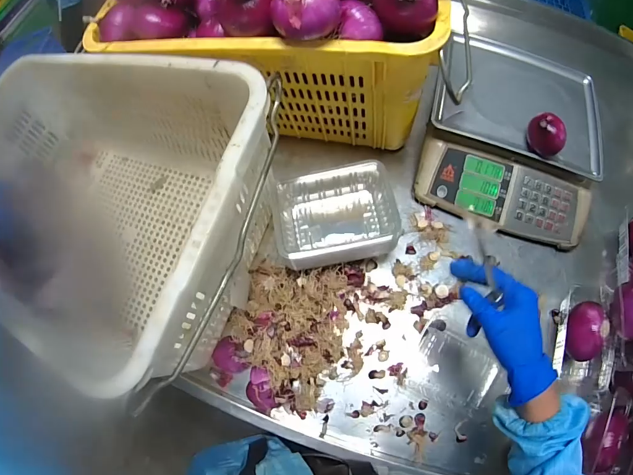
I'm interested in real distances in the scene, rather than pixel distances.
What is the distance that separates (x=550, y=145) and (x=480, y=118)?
0.453 feet

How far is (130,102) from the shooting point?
22.88 inches

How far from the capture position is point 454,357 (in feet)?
1.851

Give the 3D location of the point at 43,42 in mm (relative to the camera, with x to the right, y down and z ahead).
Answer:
(-1291, -954, 1322)

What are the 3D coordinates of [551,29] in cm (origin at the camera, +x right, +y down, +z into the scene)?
(86.4, -66.8, 99.0)

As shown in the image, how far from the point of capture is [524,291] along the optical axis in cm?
35.1

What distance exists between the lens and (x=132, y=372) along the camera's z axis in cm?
32.5

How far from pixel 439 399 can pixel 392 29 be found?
0.537m

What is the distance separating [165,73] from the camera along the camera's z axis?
1.504 feet

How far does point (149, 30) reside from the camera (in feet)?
1.522

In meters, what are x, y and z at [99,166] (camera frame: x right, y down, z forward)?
(-0.475, -0.155, 0.735)

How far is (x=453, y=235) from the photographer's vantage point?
61.9cm

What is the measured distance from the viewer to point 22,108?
1.893 feet

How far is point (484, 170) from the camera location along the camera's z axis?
1.972 ft

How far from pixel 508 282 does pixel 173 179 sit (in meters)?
0.622

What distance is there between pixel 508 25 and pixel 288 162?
91.9 centimetres

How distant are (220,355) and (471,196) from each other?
1.610 ft
